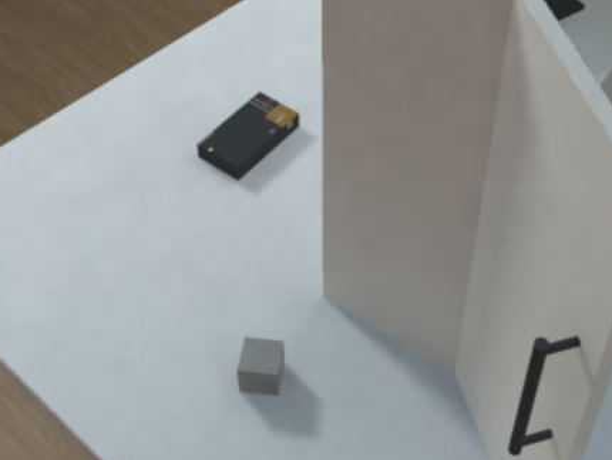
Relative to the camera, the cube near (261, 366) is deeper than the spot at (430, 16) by 0.275 metres.
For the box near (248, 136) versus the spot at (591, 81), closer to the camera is the spot at (591, 81).
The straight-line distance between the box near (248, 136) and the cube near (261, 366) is 0.327 metres.
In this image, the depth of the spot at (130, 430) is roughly 1.106 metres.
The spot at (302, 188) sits 1.299 metres from the camera.
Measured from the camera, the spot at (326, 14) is 0.899 metres away.
